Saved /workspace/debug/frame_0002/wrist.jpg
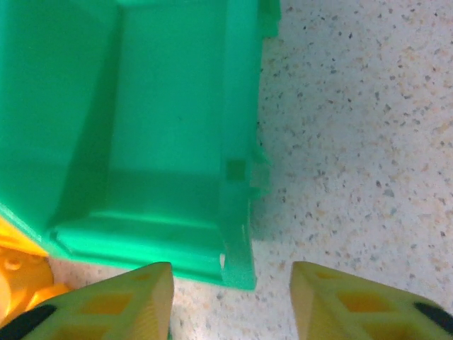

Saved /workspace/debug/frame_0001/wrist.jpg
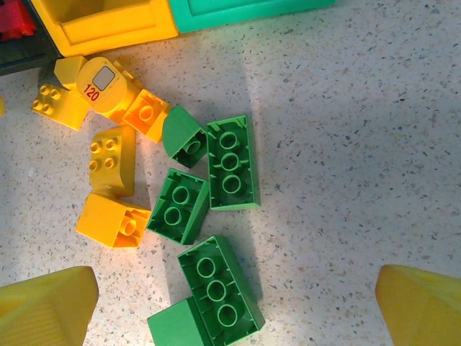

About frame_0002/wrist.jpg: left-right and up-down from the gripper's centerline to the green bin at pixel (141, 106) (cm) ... left by 5.9; up by 3.0
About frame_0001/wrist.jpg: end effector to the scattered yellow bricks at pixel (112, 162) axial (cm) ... 14.0
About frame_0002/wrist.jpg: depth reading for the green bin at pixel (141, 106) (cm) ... 18.5
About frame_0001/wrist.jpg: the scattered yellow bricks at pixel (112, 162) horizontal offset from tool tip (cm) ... left by 9.9
